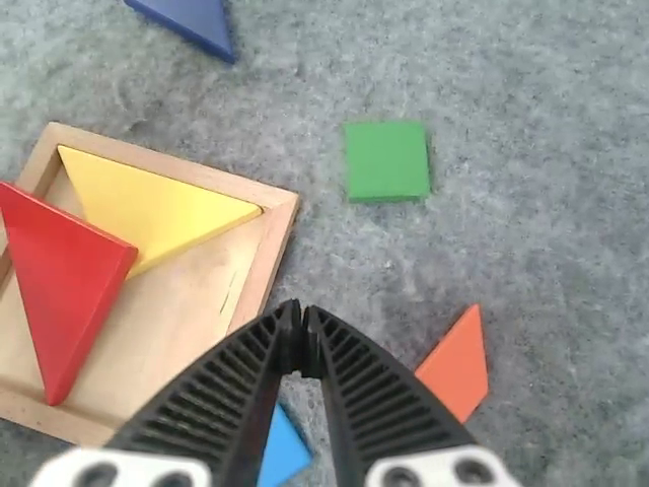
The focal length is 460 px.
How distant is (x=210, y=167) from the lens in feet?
0.665

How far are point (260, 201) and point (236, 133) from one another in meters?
0.041

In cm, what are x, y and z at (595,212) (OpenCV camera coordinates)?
(11.8, -1.4, 20.6)

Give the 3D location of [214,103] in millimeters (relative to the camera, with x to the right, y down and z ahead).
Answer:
(-58, -68, 222)

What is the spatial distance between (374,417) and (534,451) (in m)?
0.126

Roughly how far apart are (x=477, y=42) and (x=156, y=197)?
172mm

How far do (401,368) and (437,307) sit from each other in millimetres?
100

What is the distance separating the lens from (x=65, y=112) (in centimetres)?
22.1

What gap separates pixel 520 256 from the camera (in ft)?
0.660

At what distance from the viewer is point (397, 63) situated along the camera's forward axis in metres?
0.227

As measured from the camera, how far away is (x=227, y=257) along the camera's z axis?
0.200 metres

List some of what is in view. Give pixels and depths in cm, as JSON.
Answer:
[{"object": "dark blue triangle", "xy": [193, 19], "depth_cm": 22.5}]

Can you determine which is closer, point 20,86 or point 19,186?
point 19,186

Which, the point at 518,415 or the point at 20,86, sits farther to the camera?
the point at 20,86

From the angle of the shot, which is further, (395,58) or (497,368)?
(395,58)

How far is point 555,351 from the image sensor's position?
19.1cm

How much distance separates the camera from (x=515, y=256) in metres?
0.201

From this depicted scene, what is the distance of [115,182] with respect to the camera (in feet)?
0.661
